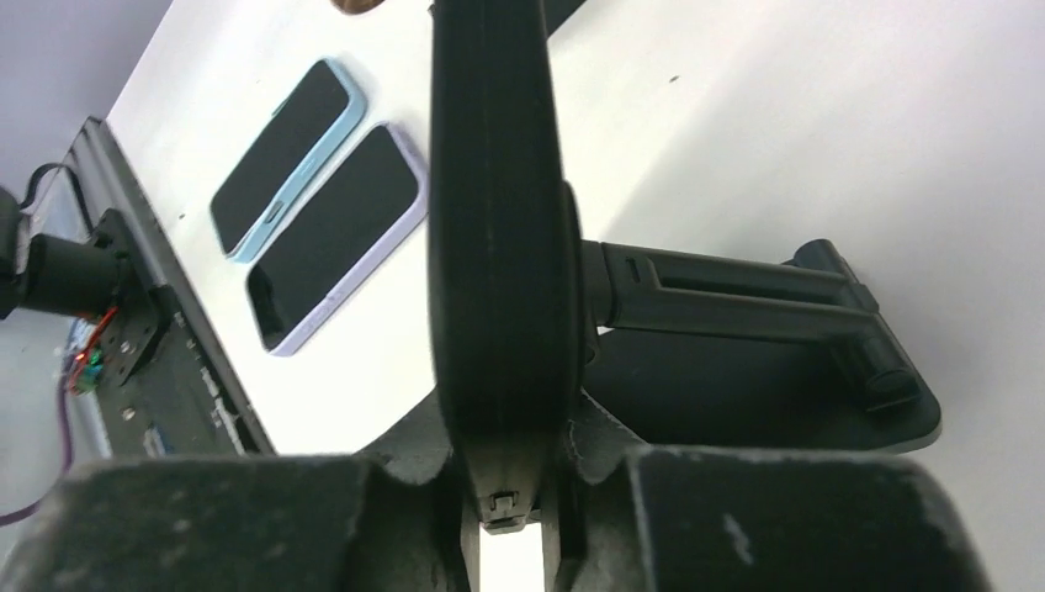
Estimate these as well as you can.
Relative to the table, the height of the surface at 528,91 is 160 millimetres.
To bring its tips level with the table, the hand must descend 80 millimetres.
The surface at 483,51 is 162 millimetres above the table.
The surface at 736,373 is 23 millimetres above the table.
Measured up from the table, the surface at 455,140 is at 165 millimetres.
